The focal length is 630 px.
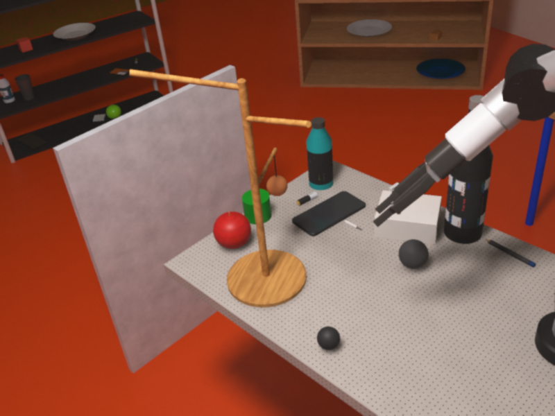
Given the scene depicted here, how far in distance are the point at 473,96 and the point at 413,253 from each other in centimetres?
30.4

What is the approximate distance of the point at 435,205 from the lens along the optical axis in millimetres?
1280

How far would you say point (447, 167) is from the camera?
3.079 feet

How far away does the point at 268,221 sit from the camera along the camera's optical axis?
1369 millimetres

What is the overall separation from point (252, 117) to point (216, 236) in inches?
14.16

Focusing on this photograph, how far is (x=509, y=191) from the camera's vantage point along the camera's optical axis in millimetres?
2384

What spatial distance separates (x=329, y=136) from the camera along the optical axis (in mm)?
1389

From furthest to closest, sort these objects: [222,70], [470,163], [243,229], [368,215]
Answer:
[222,70], [368,215], [243,229], [470,163]

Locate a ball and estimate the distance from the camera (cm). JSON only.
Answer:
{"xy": [413, 254], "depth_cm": 117.4}

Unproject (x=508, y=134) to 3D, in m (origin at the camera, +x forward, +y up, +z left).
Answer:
(2.716, 0.319, -0.997)

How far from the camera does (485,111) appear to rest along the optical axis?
91.4 centimetres

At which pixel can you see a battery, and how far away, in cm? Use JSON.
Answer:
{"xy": [306, 198], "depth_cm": 140.5}

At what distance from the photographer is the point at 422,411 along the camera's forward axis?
3.135ft

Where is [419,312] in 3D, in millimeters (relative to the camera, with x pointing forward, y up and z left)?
(1118, -186, -253)

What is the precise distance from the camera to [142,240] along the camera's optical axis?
1.662m

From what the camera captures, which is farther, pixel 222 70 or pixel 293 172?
pixel 293 172

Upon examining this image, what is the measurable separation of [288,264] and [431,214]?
305mm

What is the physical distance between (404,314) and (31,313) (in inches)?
55.70

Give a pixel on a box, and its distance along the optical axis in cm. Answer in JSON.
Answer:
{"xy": [412, 220], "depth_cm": 124.6}

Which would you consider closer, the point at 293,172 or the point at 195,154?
the point at 195,154
